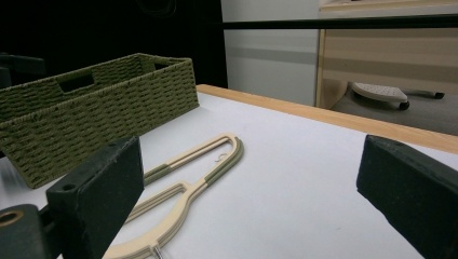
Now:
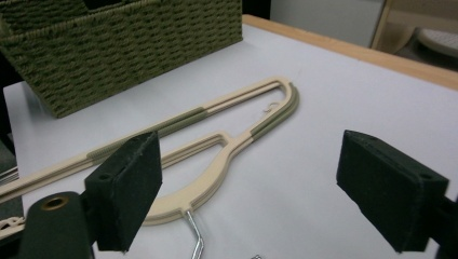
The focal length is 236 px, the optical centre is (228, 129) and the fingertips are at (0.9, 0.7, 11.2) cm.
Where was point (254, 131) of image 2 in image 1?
[207, 177]
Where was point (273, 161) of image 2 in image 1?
[224, 199]
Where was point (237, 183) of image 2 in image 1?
[195, 221]
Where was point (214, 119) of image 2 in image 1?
[176, 173]
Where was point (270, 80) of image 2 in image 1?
[220, 136]
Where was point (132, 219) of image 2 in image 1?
[103, 231]
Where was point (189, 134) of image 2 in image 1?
[155, 187]
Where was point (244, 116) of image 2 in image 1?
[200, 167]
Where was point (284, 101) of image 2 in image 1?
[231, 152]
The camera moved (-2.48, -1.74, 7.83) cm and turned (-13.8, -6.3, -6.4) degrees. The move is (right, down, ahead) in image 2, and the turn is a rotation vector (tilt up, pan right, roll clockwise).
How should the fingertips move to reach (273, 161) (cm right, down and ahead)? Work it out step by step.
In image 1: (224, 199)
Lens distortion: small
Corrected for the turn = (224, 199) rotated by (13.8, 6.3, 6.4) degrees = (245, 141)
Shift in x = 245 − 273 = -28 px
Pixels from centre = 245 − 228 = 17 px
Depth = (focal length × move right − pixels from centre × move ahead) ÷ shift = (236 × (-2.48) − 17 × 7.83) ÷ (-28) = (-585.28 − 133.11) ÷ (-28) = -718.39 ÷ (-28) = 25.7 cm
Right of the camera = (x − centre x) × depth ÷ focal length = (273 − 228) × 25.7 ÷ 236 = 4.9 cm
Down from the camera = (y − centre y) × depth ÷ focal length = (161 − 129) × 25.7 ÷ 236 = 3.5 cm
Offset = (right, down, depth) − fingertips = (4.9, 3.5, 25.7) − (0.9, 0.7, 11.2) = (4.0, 2.8, 14.5) cm
Between the fingers? no
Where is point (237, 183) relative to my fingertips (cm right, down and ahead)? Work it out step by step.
In image 1: (195, 221)
Lens distortion: small
Corrected for the turn = (195, 221) rotated by (13.8, 6.3, 6.4) degrees = (216, 157)
Shift in y = 157 − 183 = -26 px
Pixels from centre = 157 − 129 = 28 px
Depth = (focal length × move down − pixels from centre × move ahead) ÷ shift = (236 × (-1.74) − 28 × 7.83) ÷ (-26) = (-410.64 − 219.24) ÷ (-26) = -629.88 ÷ (-26) = 24.2 cm
Right of the camera = (x − centre x) × depth ÷ focal length = (237 − 228) × 24.2 ÷ 236 = 0.9 cm
Down from the camera = (y − centre y) × depth ÷ focal length = (183 − 129) × 24.2 ÷ 236 = 5.5 cm
Offset = (right, down, depth) − fingertips = (0.9, 5.5, 24.2) − (0.9, 0.7, 11.2) = (0.0, 4.8, 13.0) cm
Between the fingers? no
